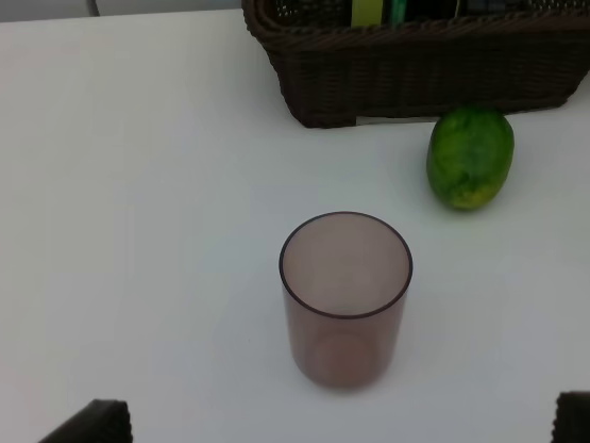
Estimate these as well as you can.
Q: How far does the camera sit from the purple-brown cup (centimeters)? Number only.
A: 38.9
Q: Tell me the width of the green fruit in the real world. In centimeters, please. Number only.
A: 5.8
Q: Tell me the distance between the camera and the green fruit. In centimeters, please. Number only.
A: 44.8
